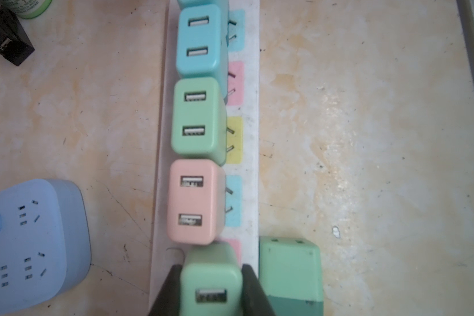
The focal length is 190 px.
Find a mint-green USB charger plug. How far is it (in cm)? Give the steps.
Location: (210, 313)
Edge pixels: (180, 291), (241, 291)
Size in pixels = 241 - 180 = 61 px
Real size: about 2.4 cm
Distance = focal length * real size / size in pixels = 190 * 2.4 / 61 = 7.5 cm
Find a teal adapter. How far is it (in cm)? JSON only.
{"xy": [202, 50], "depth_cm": 10.9}
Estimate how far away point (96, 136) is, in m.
0.201
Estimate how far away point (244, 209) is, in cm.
13.7
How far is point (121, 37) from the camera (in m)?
0.211
